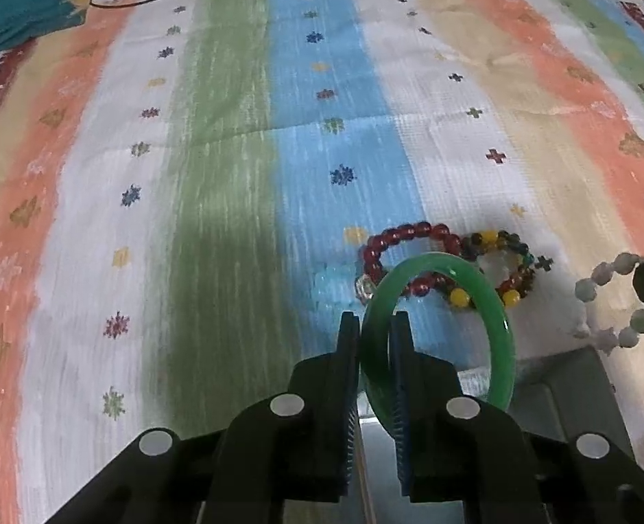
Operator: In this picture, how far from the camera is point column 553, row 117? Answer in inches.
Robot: About 15.2 in.
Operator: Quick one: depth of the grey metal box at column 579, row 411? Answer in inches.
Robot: It's roughly 8.3 in from the lens.
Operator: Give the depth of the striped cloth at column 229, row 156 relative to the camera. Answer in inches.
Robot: 14.4 in from the camera.
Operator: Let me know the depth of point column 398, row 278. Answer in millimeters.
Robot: Roughly 129 mm.
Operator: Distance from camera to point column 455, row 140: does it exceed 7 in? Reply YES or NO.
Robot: YES.
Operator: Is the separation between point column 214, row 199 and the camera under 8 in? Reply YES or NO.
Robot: NO.
